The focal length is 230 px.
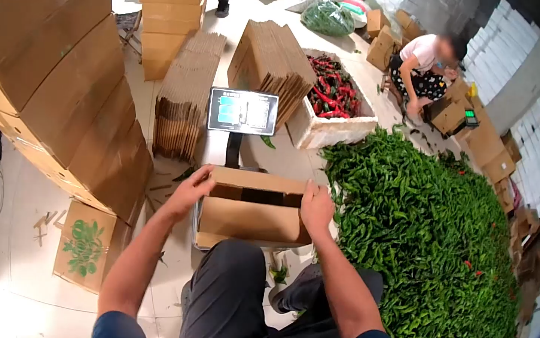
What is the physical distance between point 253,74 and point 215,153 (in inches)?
15.29

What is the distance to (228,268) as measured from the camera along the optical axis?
42.1cm

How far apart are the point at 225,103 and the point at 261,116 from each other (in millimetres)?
131

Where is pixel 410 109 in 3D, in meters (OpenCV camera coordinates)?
(1.029, -0.406, 1.393)

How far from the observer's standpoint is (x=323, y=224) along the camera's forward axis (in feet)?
1.70

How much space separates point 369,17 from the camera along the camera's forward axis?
72.19 inches

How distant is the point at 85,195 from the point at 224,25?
1.60m

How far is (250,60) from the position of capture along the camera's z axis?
3.095 ft

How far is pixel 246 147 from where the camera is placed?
1.09m

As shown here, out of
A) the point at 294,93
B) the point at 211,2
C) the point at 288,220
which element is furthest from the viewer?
the point at 211,2

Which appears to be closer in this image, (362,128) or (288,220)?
(288,220)

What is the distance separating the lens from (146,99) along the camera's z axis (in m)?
1.12

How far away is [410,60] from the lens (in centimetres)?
120.0

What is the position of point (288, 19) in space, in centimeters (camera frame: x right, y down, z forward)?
(21.0, -139.5, 182.5)

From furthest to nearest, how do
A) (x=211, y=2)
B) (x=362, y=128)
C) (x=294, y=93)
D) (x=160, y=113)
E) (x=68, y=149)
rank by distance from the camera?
1. (x=211, y=2)
2. (x=362, y=128)
3. (x=294, y=93)
4. (x=160, y=113)
5. (x=68, y=149)

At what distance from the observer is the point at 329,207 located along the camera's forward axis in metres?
0.54

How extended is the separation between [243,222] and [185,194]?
14.8 cm

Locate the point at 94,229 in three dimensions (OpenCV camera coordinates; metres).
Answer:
(-0.565, 0.210, 0.570)

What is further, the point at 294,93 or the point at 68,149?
the point at 294,93

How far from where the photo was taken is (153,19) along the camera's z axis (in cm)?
75.0

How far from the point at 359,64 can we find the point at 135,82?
1776mm

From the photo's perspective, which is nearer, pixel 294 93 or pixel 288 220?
pixel 288 220

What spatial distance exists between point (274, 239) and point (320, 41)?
1.84m
